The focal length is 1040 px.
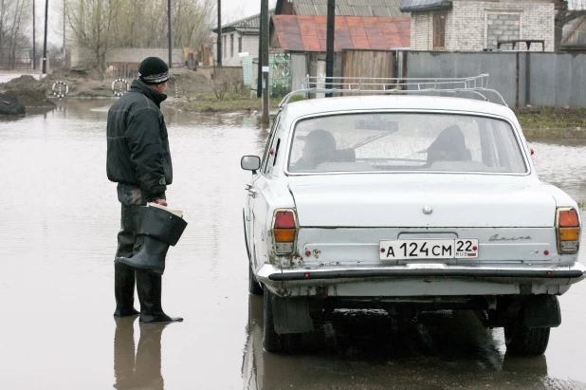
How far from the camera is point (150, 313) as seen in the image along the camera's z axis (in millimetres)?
6676

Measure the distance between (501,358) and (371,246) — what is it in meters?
1.17

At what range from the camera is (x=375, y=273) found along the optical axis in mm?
5141

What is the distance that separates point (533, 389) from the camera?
5211 mm

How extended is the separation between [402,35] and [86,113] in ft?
67.8

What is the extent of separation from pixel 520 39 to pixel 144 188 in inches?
1412

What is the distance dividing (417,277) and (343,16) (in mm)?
47571

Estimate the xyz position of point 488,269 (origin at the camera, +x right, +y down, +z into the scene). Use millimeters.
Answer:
(982, 371, 5207)

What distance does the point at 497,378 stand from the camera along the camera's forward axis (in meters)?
5.39

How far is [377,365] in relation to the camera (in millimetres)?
5613

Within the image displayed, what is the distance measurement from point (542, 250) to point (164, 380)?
81.0 inches

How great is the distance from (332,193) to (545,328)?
4.62 feet

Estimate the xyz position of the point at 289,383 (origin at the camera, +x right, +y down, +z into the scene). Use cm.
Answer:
(-2, 96, 528)

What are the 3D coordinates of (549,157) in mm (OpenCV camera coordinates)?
(4649, -688, 18812)

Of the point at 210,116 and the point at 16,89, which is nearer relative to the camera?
the point at 210,116

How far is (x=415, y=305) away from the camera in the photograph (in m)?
5.51

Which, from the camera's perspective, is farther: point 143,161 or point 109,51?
point 109,51

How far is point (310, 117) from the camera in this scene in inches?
255

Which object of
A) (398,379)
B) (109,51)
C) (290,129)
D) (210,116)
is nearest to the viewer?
(398,379)

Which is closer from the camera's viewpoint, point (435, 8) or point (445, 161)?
point (445, 161)

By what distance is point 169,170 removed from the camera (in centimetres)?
670

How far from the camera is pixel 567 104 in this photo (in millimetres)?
30609

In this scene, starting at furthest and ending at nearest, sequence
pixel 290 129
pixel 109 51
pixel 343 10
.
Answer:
pixel 109 51 > pixel 343 10 > pixel 290 129
